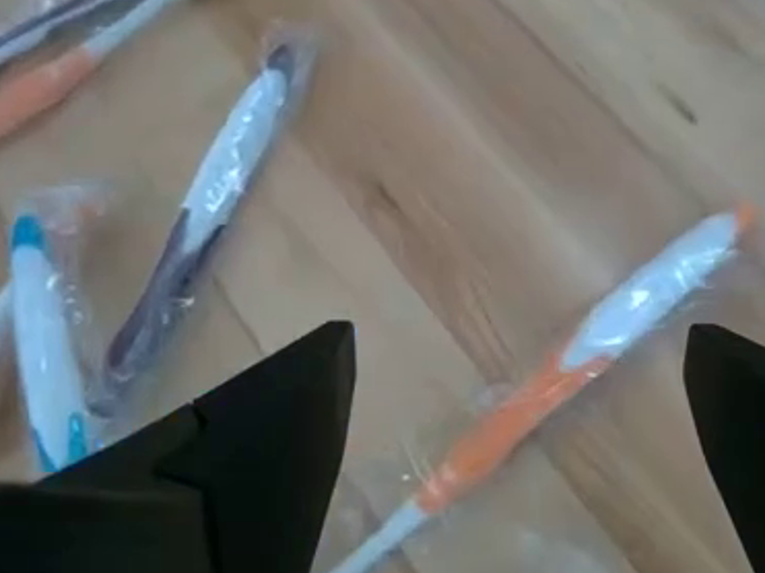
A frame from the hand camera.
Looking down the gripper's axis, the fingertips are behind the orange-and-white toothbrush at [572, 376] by 5.6 cm.
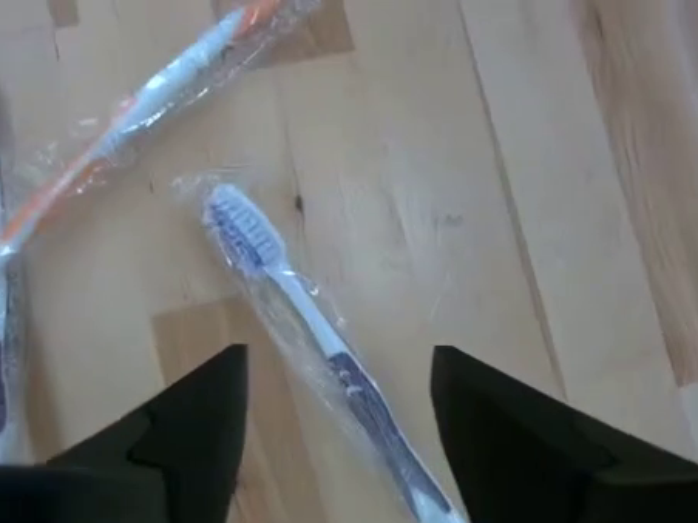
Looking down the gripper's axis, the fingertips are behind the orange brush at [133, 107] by 7.5 cm.
